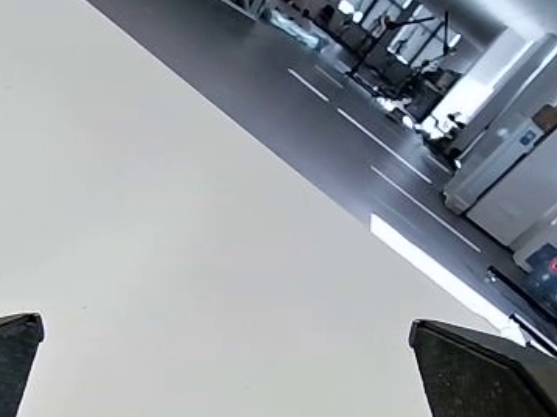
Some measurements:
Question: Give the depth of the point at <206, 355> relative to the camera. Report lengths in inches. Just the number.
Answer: 8.1

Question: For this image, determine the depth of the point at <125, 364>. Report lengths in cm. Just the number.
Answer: 17.4

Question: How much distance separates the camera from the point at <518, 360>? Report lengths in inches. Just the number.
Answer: 2.7

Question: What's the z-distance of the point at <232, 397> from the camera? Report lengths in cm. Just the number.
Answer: 19.6

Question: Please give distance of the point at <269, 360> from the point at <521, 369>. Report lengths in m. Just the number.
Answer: 0.178

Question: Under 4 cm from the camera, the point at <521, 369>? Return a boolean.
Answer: False

